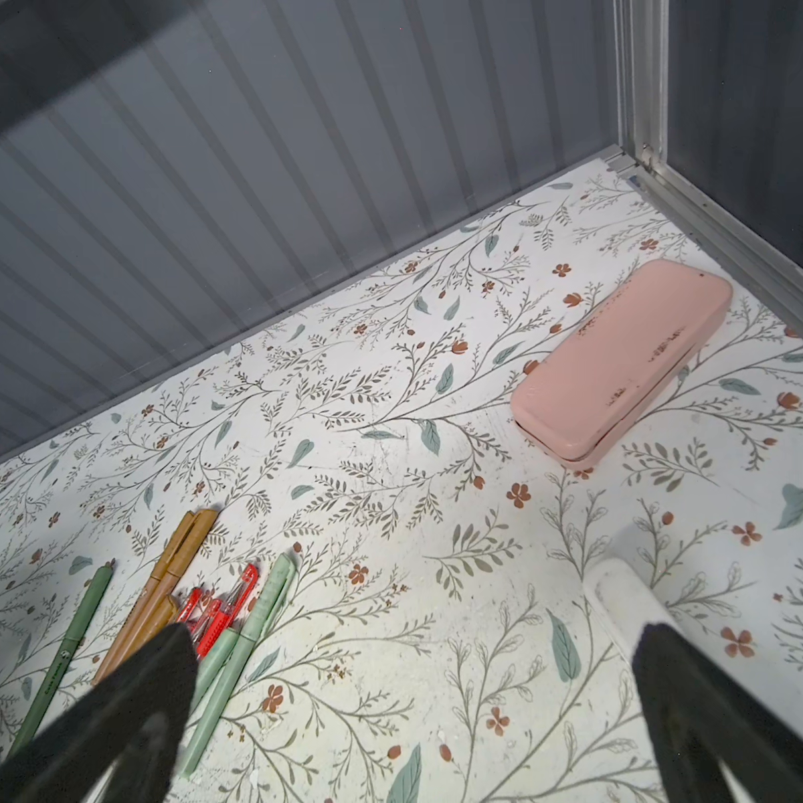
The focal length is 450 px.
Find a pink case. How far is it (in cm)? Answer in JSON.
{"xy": [623, 361], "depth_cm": 30.4}
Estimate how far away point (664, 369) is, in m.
0.29
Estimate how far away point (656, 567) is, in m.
0.26
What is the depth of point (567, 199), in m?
0.48
